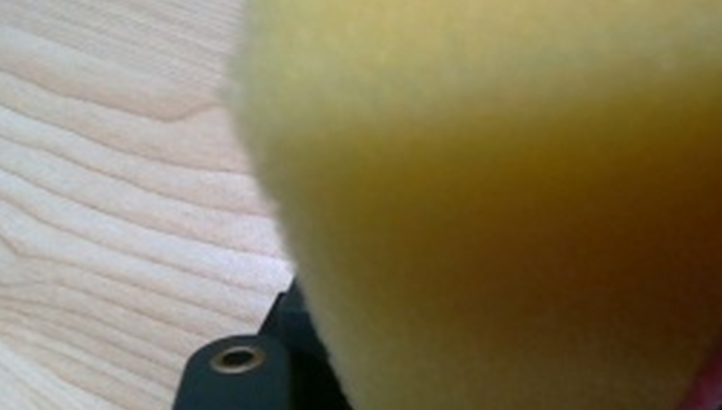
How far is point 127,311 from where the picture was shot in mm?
152

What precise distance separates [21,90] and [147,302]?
0.340 ft

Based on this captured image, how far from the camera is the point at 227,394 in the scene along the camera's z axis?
69mm

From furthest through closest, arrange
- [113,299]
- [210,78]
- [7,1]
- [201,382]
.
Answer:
[7,1] → [210,78] → [113,299] → [201,382]

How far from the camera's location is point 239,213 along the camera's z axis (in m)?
0.166

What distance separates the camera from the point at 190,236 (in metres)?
0.164

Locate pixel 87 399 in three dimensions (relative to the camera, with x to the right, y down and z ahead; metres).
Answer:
(-0.058, 0.042, 0.139)

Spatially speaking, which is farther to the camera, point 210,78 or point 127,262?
point 210,78

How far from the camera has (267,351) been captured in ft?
0.251

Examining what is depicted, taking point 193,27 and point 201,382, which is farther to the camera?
point 193,27

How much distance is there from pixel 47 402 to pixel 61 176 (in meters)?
0.070

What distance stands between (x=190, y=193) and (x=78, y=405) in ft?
0.195

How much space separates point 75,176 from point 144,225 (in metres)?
0.032

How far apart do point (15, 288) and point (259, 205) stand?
6.2 centimetres

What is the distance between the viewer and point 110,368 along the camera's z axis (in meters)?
0.143

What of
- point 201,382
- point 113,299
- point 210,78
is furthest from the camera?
point 210,78

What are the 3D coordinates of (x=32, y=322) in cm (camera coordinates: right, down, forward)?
(-7.6, 2.8, 15.5)

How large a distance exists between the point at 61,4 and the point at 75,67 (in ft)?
0.139

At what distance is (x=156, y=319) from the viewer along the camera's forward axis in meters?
0.149

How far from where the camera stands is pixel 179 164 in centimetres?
18.1

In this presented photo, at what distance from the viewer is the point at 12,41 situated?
0.771ft

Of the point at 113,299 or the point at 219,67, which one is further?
the point at 219,67

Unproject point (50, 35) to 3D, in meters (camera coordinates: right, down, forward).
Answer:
(-0.107, -0.058, 0.234)
